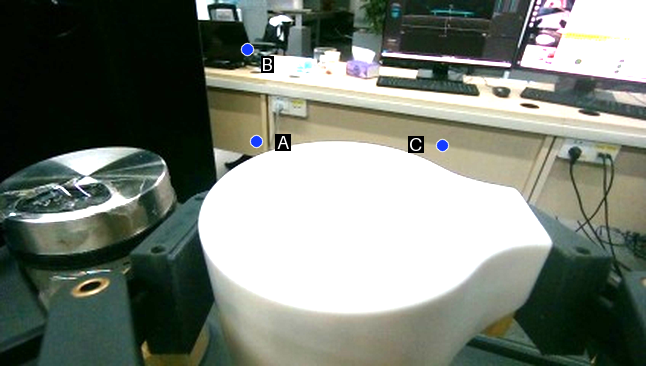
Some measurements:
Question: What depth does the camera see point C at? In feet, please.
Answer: 4.6 ft

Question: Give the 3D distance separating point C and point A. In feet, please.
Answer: 3.0 ft

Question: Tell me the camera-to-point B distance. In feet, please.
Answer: 5.6 ft

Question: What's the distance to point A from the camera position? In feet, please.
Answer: 5.6 ft

